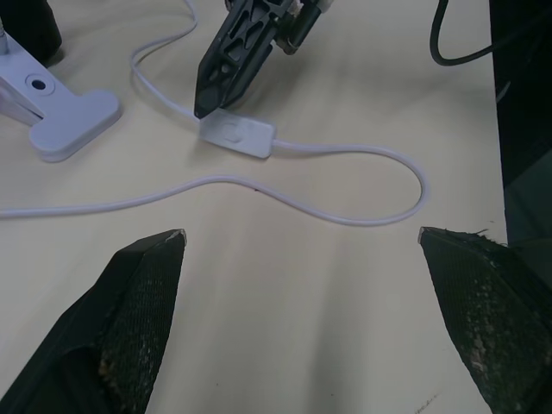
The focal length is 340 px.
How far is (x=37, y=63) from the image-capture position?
9.54 inches

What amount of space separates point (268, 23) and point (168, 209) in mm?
127

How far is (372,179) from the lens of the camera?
0.776ft

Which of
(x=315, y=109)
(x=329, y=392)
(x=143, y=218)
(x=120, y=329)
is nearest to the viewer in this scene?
(x=120, y=329)

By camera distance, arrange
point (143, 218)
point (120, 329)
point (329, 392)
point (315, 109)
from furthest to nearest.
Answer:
point (315, 109), point (143, 218), point (329, 392), point (120, 329)

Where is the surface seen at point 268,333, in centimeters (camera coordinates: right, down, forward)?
(-0.4, 6.2, 16.9)

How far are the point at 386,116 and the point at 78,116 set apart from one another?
9.38 inches

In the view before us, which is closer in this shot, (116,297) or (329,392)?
(116,297)

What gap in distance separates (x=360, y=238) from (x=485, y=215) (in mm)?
88

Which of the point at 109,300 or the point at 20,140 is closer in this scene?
the point at 109,300

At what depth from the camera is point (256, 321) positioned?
173 mm

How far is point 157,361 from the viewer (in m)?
0.078

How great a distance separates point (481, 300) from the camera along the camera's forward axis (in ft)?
0.241

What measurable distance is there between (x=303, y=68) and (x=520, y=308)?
0.299 meters

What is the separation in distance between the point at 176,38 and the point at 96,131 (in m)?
0.151

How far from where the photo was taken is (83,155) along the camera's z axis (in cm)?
24.0

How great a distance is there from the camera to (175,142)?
0.251m

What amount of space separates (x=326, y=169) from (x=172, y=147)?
0.112m

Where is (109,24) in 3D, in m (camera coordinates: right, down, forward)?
(-0.175, -0.195, 0.355)

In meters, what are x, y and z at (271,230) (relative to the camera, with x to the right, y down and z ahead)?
(-0.003, 0.014, 0.207)

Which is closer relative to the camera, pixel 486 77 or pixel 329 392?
pixel 329 392

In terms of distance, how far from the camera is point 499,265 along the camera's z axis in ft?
0.231

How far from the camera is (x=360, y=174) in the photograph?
23.9 centimetres
